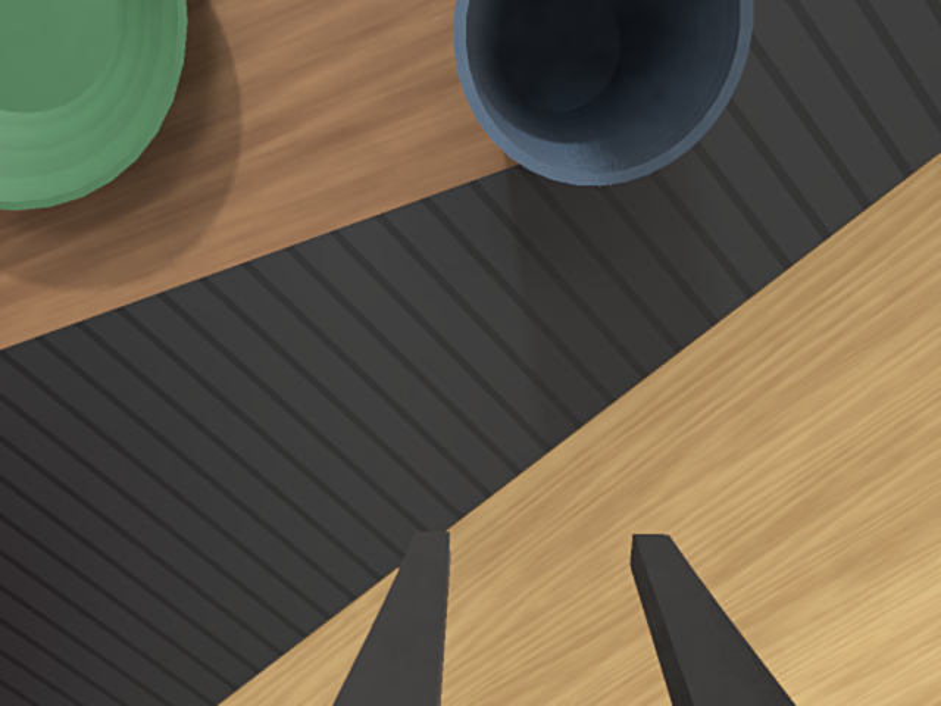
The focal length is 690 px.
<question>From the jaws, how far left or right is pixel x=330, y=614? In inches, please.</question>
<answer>left: 3.4 in</answer>
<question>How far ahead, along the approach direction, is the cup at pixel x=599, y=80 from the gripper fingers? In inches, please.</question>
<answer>6.8 in</answer>
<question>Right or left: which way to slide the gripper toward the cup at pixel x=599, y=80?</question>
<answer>right</answer>
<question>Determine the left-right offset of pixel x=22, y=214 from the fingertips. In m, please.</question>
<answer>left: 0.197 m</answer>
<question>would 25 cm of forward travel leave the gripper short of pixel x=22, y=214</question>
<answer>no</answer>
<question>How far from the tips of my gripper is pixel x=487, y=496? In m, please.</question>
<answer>0.208 m</answer>
